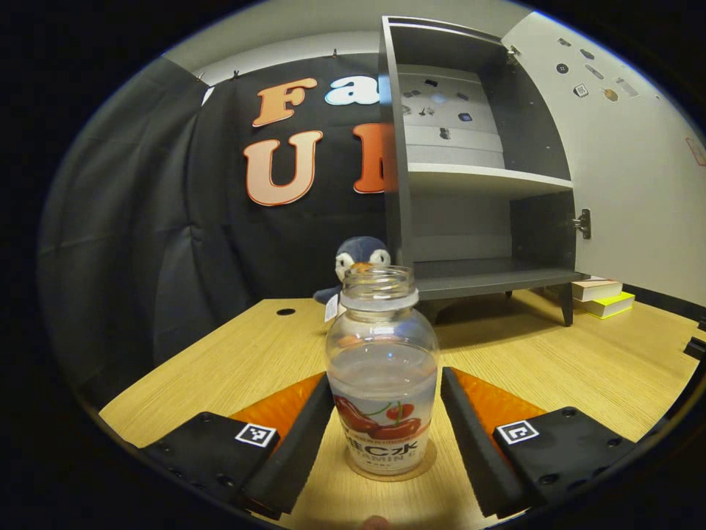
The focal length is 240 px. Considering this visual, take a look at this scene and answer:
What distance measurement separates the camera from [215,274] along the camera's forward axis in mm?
335

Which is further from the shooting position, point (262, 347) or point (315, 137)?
point (315, 137)

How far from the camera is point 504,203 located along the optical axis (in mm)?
221

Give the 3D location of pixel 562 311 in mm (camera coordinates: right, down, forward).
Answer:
(172, 44, 136)

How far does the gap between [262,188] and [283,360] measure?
0.271m

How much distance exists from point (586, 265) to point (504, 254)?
11.9 cm

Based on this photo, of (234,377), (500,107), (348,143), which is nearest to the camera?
(234,377)

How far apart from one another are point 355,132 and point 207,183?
0.818 feet

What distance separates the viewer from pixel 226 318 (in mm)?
345

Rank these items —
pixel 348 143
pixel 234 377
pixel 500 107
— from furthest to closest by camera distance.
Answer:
pixel 348 143 → pixel 500 107 → pixel 234 377

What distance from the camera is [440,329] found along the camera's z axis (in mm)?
188

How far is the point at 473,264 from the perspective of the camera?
0.197 metres

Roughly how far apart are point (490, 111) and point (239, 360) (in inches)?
16.09

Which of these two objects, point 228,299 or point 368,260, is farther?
point 228,299

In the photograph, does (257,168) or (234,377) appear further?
(257,168)

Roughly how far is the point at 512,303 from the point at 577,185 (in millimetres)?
159

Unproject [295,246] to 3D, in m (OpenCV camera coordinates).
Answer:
(-0.081, -0.028, 0.326)

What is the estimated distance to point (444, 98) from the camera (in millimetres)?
216

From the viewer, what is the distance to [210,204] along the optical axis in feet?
1.048

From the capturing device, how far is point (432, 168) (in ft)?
0.399

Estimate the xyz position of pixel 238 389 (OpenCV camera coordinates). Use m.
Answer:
(-0.076, 0.085, 0.117)

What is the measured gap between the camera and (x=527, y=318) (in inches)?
6.77

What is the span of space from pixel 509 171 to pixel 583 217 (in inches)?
2.90
